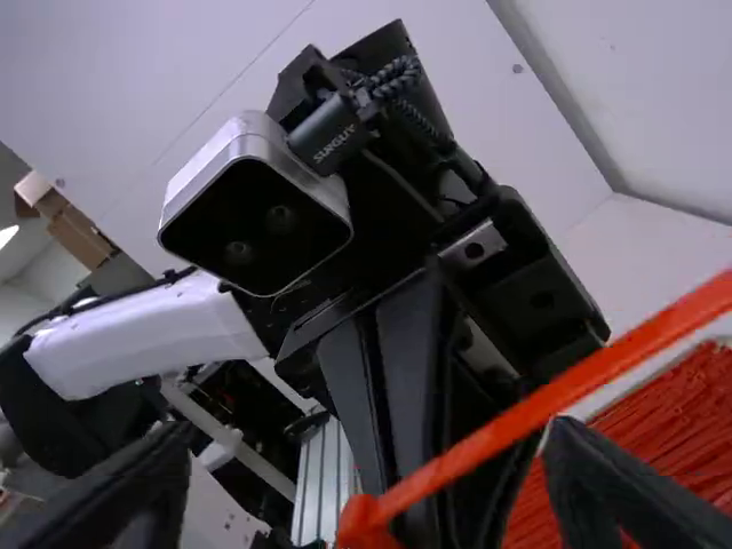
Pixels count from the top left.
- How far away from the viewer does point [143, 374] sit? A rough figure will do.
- 0.30 m
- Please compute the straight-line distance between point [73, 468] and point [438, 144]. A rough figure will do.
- 0.35 m
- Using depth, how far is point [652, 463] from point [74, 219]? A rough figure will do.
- 2.93 m
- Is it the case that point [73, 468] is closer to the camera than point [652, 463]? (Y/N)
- Y
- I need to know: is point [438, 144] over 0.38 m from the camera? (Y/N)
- N
